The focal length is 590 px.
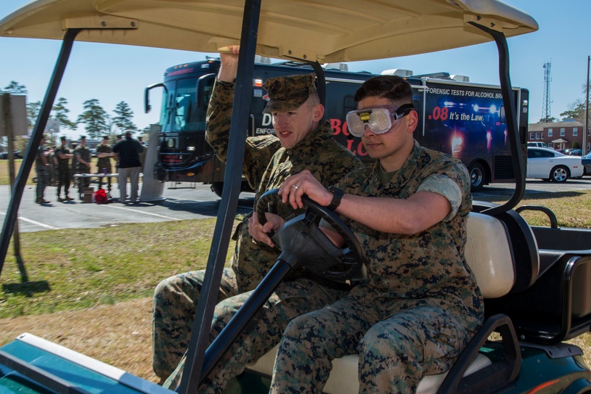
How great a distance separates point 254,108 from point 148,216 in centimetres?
319

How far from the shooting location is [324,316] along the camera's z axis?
1.97 meters

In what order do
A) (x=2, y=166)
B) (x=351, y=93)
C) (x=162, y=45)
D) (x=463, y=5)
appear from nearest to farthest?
(x=463, y=5) < (x=162, y=45) < (x=351, y=93) < (x=2, y=166)

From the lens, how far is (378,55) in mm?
2867

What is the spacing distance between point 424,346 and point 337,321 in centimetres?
33

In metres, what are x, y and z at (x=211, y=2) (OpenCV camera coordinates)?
(-0.30, -0.70, 2.12)

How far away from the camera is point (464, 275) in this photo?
2.05 m

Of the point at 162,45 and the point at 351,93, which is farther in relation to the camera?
the point at 351,93

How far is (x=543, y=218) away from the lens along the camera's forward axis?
839 cm

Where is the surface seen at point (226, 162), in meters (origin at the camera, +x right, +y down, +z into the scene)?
(-0.18, -0.09, 1.53)

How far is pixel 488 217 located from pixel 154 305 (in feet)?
4.62

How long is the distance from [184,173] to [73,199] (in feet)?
12.0

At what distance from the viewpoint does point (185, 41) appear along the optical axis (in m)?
2.60

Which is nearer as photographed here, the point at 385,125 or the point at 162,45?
the point at 385,125

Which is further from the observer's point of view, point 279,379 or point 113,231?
point 113,231

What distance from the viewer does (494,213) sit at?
2.55 metres

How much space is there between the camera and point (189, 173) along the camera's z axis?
1173 centimetres

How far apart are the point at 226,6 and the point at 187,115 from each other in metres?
9.80

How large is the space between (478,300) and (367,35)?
1201 mm

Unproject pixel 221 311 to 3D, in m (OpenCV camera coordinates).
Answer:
(-0.27, 0.42, 2.13)

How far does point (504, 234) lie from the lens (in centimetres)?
233

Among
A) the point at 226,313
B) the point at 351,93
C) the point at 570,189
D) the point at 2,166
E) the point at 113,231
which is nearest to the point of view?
the point at 226,313

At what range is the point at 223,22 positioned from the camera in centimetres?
238
